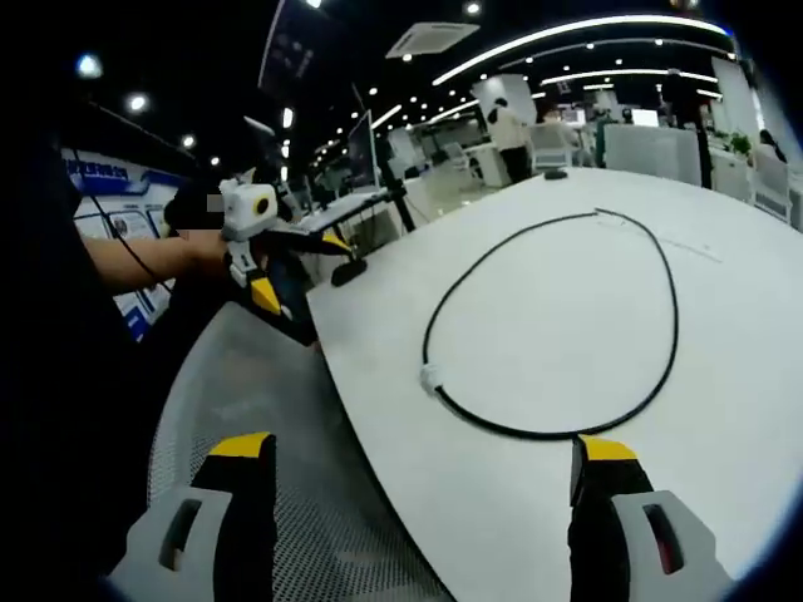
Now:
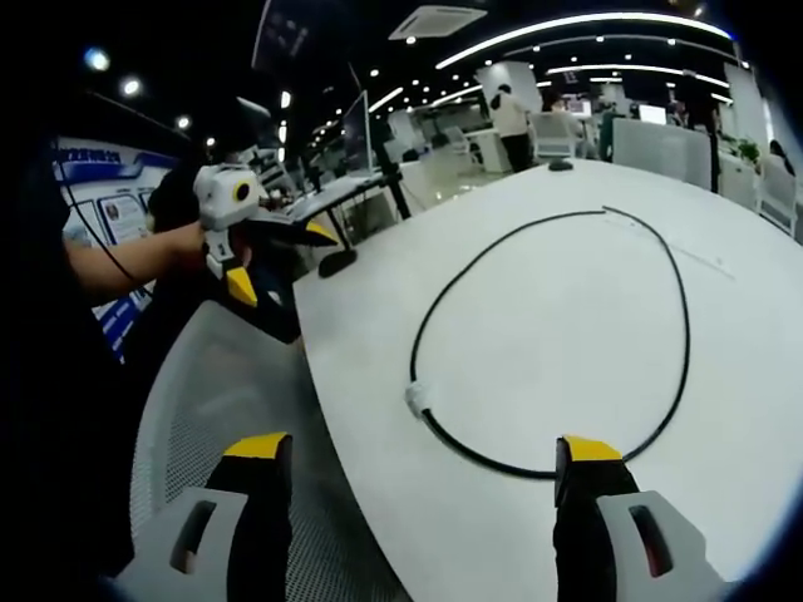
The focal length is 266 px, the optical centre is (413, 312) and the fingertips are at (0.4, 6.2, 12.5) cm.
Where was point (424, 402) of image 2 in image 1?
[436, 381]
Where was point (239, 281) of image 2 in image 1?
[262, 290]
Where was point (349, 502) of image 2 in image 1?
[373, 489]
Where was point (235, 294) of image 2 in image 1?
[258, 302]
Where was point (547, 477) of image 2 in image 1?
[550, 438]
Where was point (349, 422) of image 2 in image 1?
[370, 416]
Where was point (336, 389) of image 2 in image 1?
[355, 383]
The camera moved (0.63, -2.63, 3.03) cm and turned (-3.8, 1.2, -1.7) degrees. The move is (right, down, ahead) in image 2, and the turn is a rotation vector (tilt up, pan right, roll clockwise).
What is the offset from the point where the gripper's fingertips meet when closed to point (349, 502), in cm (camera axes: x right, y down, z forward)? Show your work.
In image 1: (373, 489)
Lens distortion: too large to triangulate
Depth by eye ≈ 21.9 cm
Right of the camera ≈ -6.6 cm
Down from the camera ≈ 19.8 cm
From the fingertips = (right, down, depth) - fingertips = (-6.6, 19.8, 21.9) - (0.4, 6.2, 12.5) = (-7.0, 13.6, 9.4) cm
Between the fingers? no
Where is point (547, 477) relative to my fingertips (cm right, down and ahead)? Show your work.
In image 1: (550, 438)
Lens distortion: too large to triangulate
Depth by eye ≈ 15.4 cm
Right of the camera ≈ 10.2 cm
Down from the camera ≈ 12.5 cm
From the fingertips = (right, down, depth) - fingertips = (10.2, 12.5, 15.4) - (0.4, 6.2, 12.5) = (9.8, 6.3, 2.9) cm
Between the fingers? no
